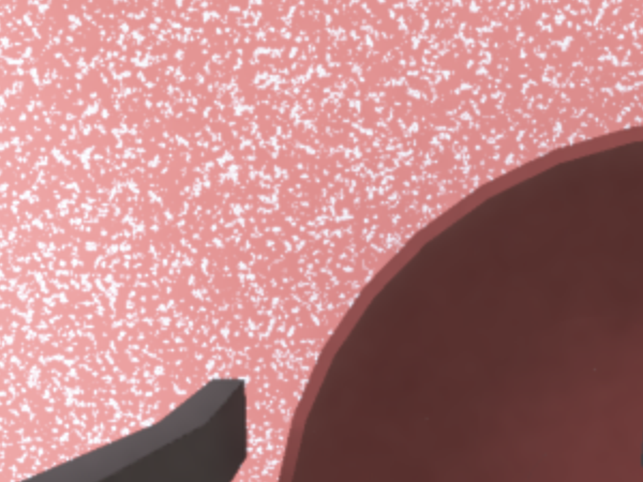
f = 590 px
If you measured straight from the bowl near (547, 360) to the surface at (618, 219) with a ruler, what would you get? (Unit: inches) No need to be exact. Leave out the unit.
2
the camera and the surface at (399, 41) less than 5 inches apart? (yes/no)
No.
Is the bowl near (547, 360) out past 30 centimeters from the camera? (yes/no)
No.
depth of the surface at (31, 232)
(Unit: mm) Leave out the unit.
199
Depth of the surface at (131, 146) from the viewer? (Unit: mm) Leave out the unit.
193
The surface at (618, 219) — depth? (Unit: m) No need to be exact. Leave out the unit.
0.15
